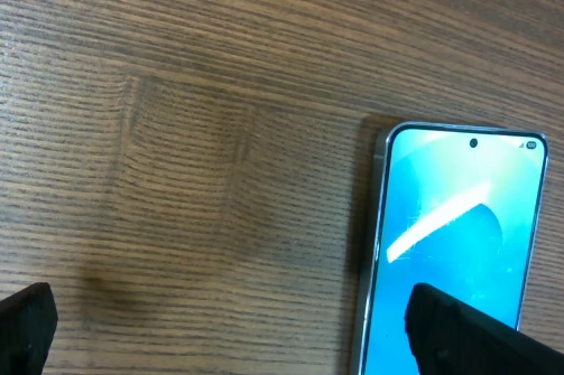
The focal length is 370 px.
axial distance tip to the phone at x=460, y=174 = 2 inches.
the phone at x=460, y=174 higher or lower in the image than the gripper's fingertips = Higher.
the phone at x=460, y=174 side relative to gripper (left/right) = Right.
